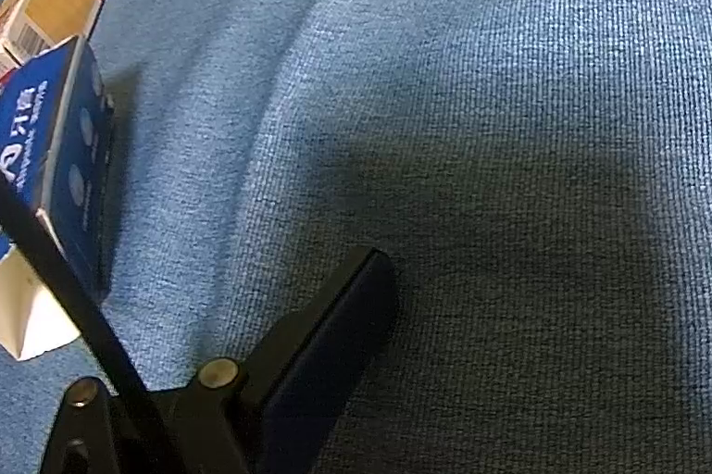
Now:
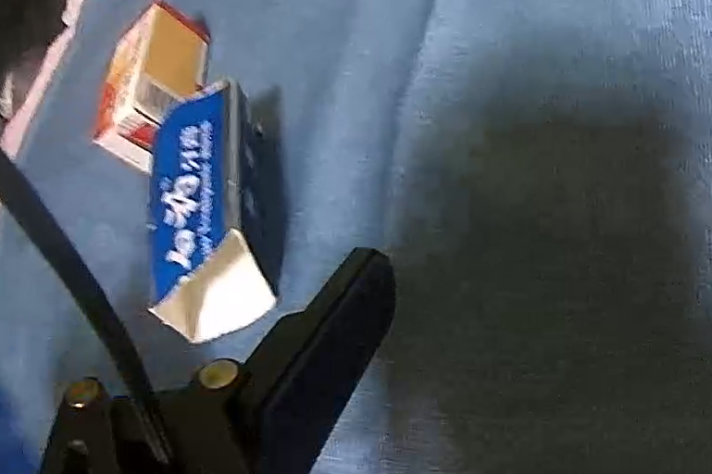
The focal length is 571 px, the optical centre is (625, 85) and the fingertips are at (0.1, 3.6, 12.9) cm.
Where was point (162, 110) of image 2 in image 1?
[29, 55]
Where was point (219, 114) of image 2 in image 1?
[60, 69]
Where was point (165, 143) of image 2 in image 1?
[6, 104]
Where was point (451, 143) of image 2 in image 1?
[338, 108]
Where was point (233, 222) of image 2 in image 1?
[42, 201]
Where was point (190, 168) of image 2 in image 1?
[17, 135]
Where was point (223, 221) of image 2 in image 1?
[32, 199]
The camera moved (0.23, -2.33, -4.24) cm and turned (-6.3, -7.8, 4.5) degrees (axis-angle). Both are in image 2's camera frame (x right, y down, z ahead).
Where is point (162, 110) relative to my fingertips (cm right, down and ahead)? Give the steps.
In image 1: (29, 55)
Lens distortion: noticeable, but triangulation still works here
With the camera's turn undone = (29, 55) rotated by (6.3, 7.8, -4.5) degrees = (166, 38)
Disparity in y = 38 - 110 = -72 px
Pixels from centre = 38 - 85 = -47 px
Depth = (focal length · move down - pixels from centre · move ahead) / disparity = (571 · (-2.33) - (-47) · (-4.24)) / (-72) = (-1330.43 - 199.28) / (-72) = -1529.71 / (-72) = 21.2 cm
Right of the camera ≈ -22.8 cm
Down from the camera ≈ 1.2 cm
Offset = (right, down, depth) - fingertips = (-22.8, 1.2, 21.2) - (0.1, 3.6, 12.9) = (-22.9, -2.4, 8.3) cm
If I closed now, would that point be between the fingertips? no
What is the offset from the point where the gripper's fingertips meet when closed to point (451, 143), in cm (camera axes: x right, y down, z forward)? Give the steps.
In image 1: (338, 108)
Lens distortion: noticeable, but triangulation still works here
With the camera's turn undone = (338, 108) rotated by (6.3, 7.8, -4.5) degrees = (430, 64)
Disparity in y = 64 - 143 = -79 px
Pixels from centre = 64 - 85 = -21 px
Depth = (focal length · move down - pixels from centre · move ahead) / disparity = (571 · (-2.33) - (-21) · (-4.24)) / (-79) = (-1330.43 - 89.04) / (-79) = -1419.47 / (-79) = 18.0 cm
Right of the camera ≈ -5.7 cm
Down from the camera ≈ 1.9 cm
Offset = (right, down, depth) - fingertips = (-5.7, 1.9, 18.0) - (0.1, 3.6, 12.9) = (-5.8, -1.7, 5.1) cm
If I closed now, would that point be between the fingertips? no
